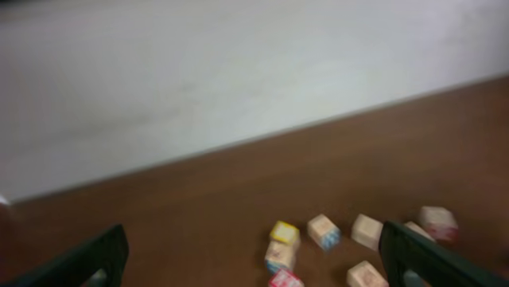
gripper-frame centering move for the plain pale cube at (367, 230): Right 16.0 centimetres / down 20.2 centimetres.
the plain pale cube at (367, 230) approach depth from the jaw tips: 20.7 centimetres.
